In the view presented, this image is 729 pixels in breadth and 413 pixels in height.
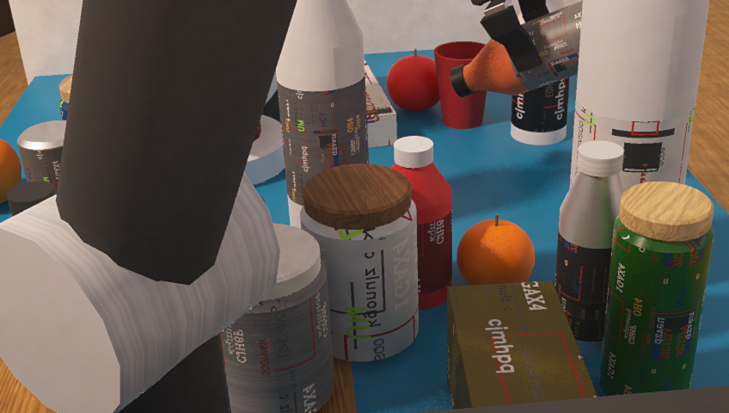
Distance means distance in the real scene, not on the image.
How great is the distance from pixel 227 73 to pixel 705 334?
1.645ft

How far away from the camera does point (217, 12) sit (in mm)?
306

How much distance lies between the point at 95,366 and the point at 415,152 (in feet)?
1.163

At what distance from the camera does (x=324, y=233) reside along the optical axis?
2.083 ft

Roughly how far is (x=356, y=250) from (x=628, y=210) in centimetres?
18.2

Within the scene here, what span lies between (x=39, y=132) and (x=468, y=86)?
0.389 metres

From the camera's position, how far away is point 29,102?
1.188 meters

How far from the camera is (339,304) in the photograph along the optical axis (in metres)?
0.656

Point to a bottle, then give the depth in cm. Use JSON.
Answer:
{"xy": [589, 242], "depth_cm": 63.3}

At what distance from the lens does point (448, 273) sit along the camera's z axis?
742 mm

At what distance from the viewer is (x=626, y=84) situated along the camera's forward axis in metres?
0.659

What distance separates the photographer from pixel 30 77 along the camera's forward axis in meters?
1.278

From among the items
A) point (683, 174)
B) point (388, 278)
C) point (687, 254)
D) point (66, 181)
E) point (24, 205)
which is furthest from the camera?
point (683, 174)

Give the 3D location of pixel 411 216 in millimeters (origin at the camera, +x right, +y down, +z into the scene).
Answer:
(33, 7, 650)

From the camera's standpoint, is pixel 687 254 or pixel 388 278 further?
pixel 388 278

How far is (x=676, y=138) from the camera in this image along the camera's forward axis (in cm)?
68.1

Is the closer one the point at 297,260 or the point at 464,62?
the point at 297,260

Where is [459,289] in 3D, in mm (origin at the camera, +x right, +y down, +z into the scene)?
(64, 56, 622)
